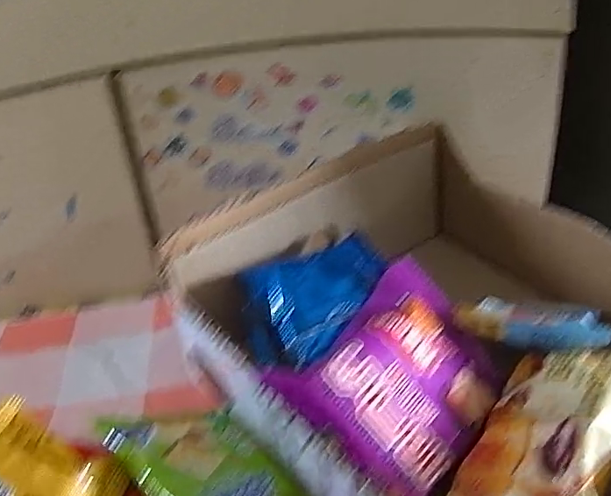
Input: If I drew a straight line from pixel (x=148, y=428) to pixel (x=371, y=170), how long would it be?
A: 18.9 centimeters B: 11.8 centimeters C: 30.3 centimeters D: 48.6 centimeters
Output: A
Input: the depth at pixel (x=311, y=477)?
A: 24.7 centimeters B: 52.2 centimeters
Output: A
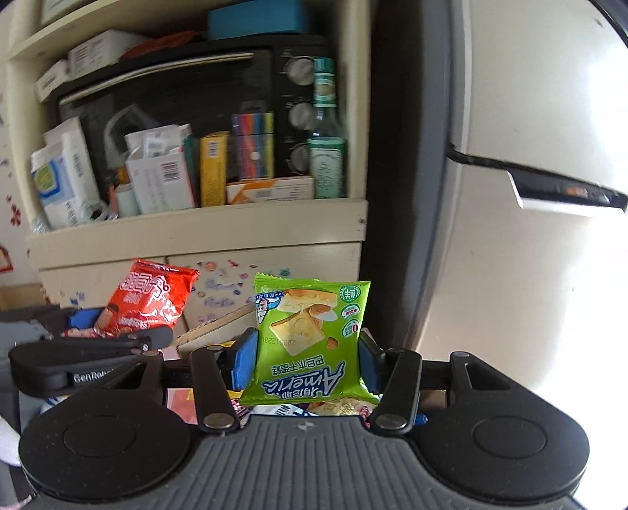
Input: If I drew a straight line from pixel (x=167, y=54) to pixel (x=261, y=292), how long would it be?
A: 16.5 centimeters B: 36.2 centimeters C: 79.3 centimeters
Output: B
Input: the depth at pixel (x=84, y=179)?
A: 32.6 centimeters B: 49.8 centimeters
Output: A
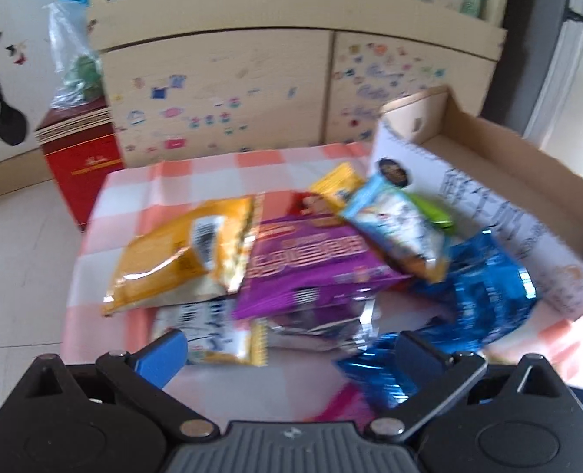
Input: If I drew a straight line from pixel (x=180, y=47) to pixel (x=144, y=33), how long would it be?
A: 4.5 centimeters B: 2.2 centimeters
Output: A
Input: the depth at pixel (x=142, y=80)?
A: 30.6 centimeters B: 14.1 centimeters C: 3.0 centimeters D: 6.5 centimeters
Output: A
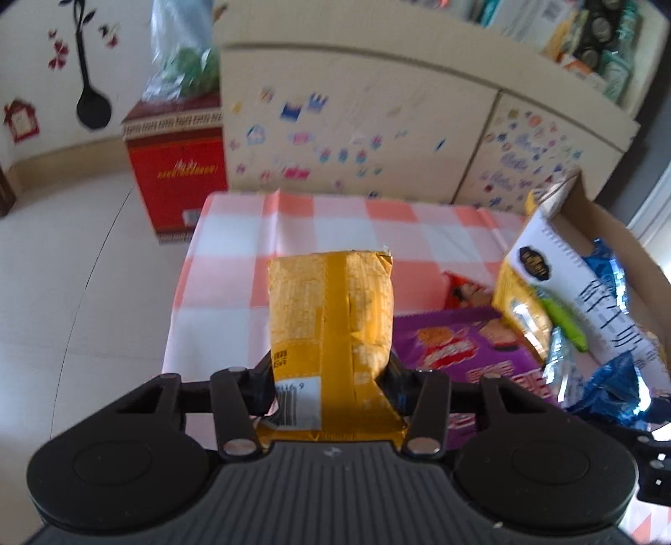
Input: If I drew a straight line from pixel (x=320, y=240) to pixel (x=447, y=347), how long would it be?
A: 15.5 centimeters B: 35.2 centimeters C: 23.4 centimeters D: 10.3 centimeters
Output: A
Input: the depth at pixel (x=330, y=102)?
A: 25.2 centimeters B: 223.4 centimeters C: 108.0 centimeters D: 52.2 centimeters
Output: A
